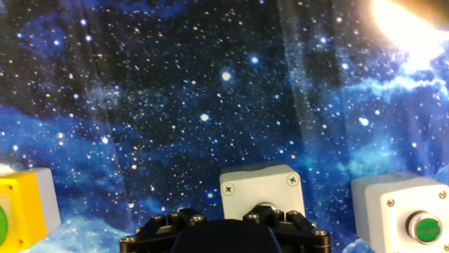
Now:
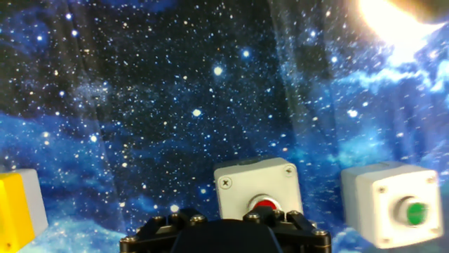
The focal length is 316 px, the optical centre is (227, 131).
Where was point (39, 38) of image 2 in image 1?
[56, 42]
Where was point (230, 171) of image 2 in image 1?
[234, 177]
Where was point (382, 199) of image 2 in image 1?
[391, 212]
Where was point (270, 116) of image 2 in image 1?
[278, 122]
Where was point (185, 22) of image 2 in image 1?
[195, 28]
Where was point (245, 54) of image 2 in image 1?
[254, 60]
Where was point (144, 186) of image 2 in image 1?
[153, 188]
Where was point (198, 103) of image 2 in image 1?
[206, 108]
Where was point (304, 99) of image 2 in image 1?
[313, 106]
